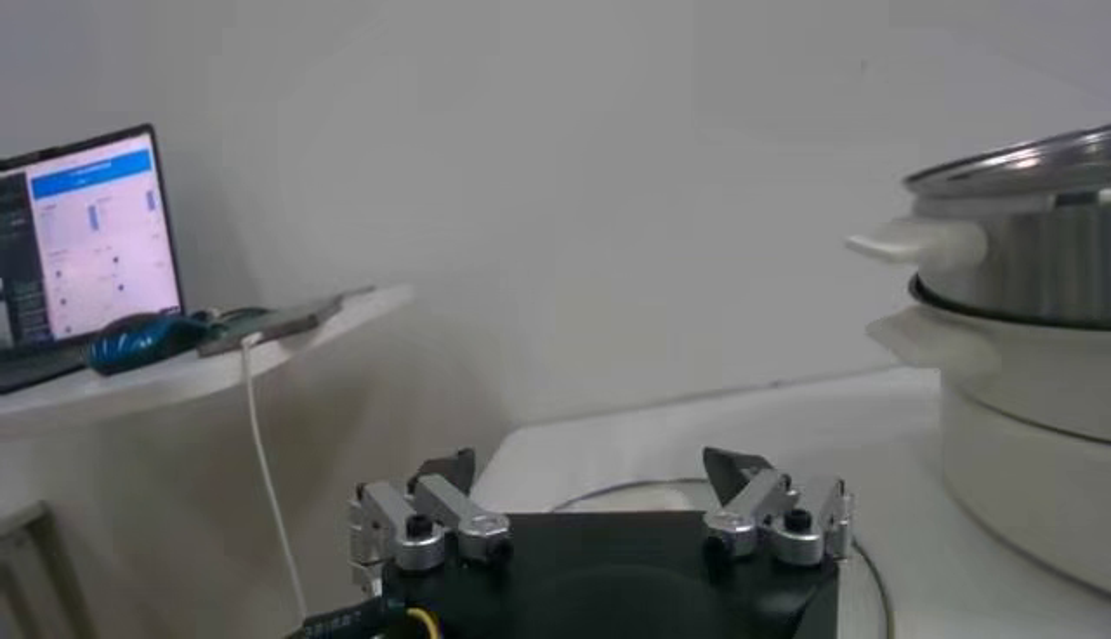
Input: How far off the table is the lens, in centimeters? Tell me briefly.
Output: The camera is at 25.2 cm.
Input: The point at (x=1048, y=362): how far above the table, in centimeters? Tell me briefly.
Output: It's 12.9 cm up.
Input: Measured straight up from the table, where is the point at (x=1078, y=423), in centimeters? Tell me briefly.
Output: It's 9.8 cm up.
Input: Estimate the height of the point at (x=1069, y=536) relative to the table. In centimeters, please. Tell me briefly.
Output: It's 3.6 cm up.
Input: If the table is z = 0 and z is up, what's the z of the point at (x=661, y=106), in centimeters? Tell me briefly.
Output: It's 33.3 cm up.
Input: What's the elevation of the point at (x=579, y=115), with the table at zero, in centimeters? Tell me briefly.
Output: Its height is 34.6 cm.
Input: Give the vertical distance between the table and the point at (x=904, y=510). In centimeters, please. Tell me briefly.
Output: It's 0.0 cm up.
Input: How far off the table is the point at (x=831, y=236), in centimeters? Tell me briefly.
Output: It's 15.8 cm up.
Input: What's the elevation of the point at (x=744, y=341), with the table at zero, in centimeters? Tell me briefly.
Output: Its height is 5.7 cm.
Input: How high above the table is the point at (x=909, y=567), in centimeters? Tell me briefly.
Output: It's 0.0 cm up.
